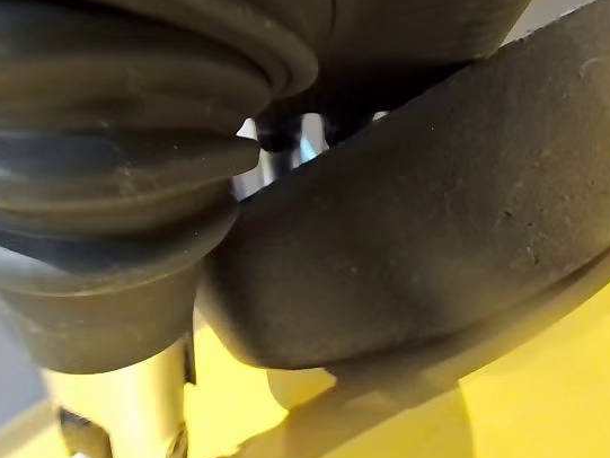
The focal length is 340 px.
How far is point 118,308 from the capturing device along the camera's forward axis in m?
0.061

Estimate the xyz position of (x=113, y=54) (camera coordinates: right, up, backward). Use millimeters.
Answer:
(-26, 23, -46)

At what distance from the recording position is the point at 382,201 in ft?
0.292

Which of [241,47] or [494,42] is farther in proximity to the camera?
[494,42]

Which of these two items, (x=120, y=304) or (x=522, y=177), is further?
(x=522, y=177)

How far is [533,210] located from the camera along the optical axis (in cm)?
9.5

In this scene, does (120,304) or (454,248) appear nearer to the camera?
(120,304)

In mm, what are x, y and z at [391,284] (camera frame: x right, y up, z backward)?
(25, -16, -99)

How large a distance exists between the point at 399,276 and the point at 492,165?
3.7cm

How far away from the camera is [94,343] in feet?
0.206

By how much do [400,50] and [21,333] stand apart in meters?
0.099

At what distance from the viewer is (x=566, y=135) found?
0.294ft

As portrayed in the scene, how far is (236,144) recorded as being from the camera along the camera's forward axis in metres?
0.065

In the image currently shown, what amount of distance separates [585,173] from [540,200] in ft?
0.045

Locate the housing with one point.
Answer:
(445, 207)

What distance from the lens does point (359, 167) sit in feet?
0.286

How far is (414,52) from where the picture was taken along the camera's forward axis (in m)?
0.081

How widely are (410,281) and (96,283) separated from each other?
7.8 centimetres
